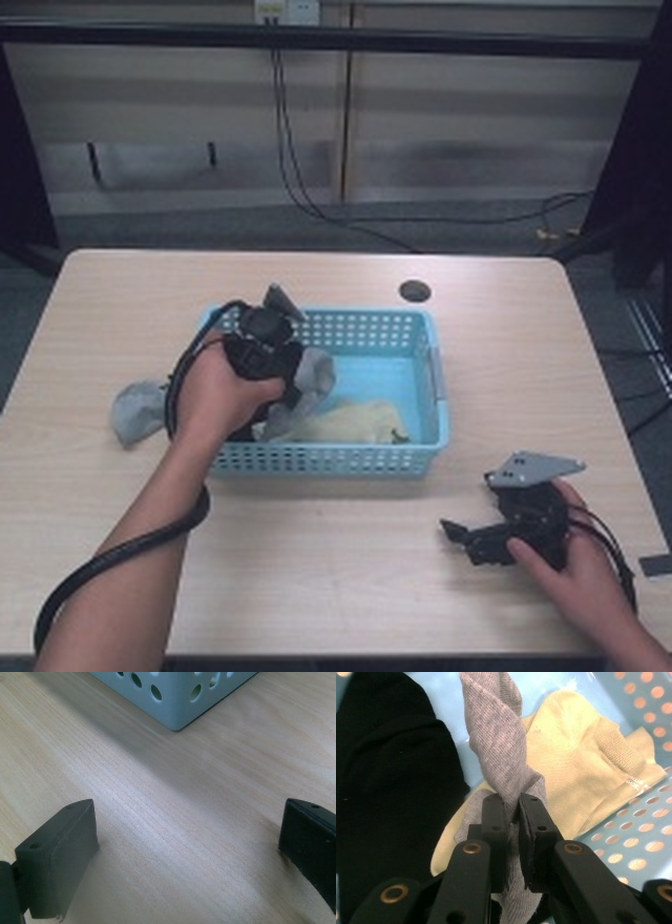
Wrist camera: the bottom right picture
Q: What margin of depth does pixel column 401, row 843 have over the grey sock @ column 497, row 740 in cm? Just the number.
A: 4.9
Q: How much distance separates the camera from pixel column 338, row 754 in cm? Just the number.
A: 13.9
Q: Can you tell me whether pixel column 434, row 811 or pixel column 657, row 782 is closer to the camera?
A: pixel column 434, row 811
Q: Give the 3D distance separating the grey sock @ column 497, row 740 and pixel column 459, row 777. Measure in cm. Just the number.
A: 7.3
